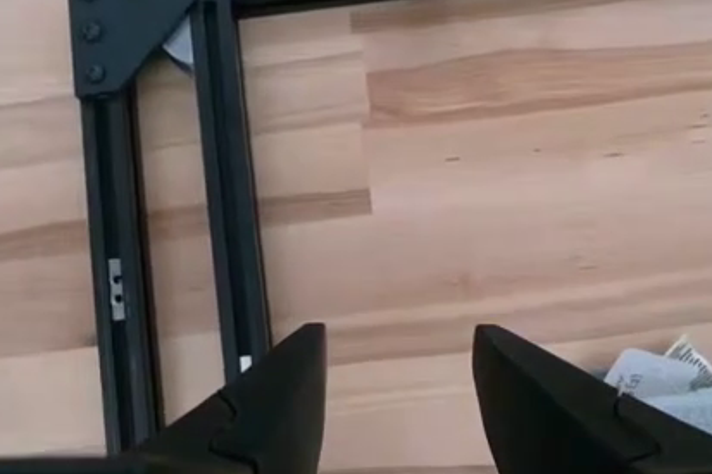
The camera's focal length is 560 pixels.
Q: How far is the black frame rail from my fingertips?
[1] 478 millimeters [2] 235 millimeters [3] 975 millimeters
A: [2]
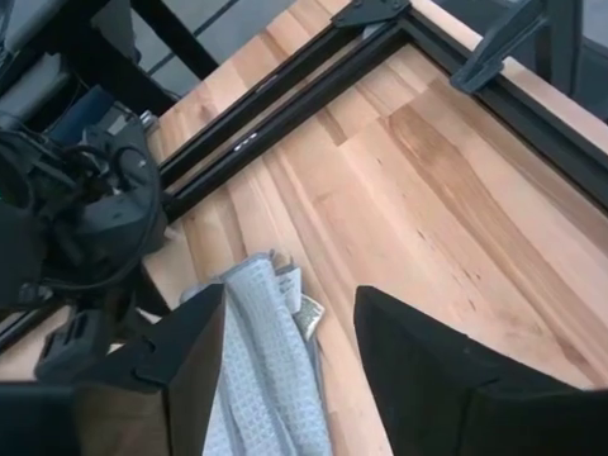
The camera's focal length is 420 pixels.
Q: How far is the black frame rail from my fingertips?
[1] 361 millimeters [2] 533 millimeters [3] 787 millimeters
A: [1]
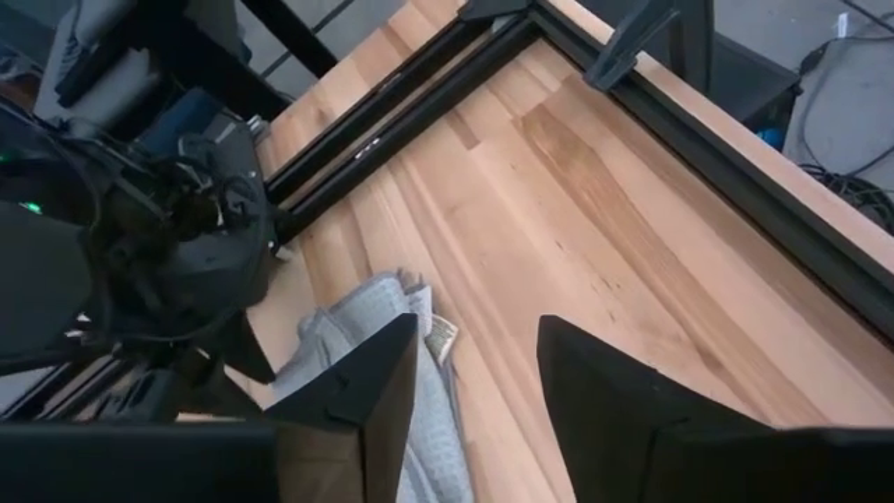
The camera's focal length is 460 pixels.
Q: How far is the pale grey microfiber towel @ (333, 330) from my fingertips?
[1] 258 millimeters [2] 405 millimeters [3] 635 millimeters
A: [1]
